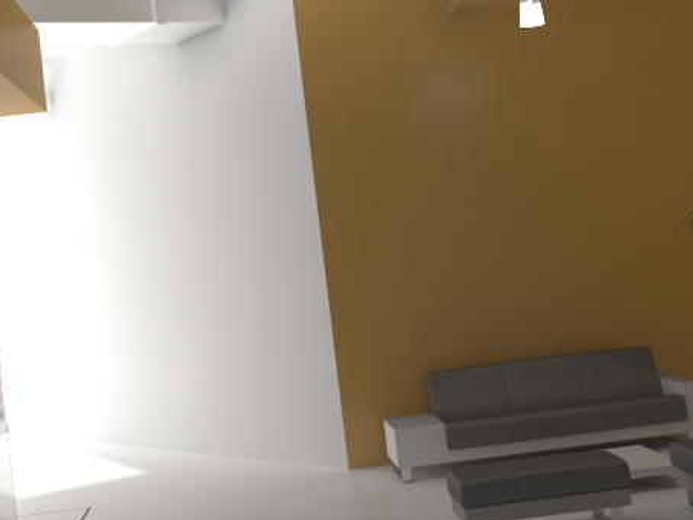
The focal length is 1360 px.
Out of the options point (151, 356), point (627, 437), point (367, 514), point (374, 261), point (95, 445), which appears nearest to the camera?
point (367, 514)

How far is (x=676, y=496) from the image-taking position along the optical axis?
9010mm

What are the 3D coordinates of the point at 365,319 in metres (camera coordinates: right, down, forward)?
(0.16, 0.51, 11.68)

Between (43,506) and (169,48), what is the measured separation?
4.74 metres

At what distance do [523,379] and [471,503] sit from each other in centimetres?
344

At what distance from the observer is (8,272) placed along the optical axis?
1779cm

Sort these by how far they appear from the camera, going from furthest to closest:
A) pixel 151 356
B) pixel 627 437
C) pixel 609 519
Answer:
pixel 151 356 → pixel 627 437 → pixel 609 519

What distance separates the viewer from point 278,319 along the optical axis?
12364 mm

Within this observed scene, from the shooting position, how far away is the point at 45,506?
11526mm

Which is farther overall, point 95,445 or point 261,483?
point 95,445

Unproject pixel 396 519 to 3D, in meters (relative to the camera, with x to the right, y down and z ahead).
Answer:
(0.33, 1.74, 9.29)

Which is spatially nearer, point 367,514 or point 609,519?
point 609,519

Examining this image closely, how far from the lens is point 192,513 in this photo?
10.4 metres

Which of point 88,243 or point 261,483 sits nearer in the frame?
point 261,483

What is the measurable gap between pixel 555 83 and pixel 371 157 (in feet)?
5.69

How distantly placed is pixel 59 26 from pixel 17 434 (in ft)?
24.8

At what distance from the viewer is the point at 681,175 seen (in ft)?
39.1

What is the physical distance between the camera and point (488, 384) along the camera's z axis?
11348 mm

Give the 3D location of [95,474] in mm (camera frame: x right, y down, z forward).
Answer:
(-2414, 2058, 13146)

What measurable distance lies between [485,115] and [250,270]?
2648 mm

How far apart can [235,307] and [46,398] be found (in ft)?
16.7

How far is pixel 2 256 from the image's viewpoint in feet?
58.8

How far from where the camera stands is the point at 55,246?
1640 centimetres
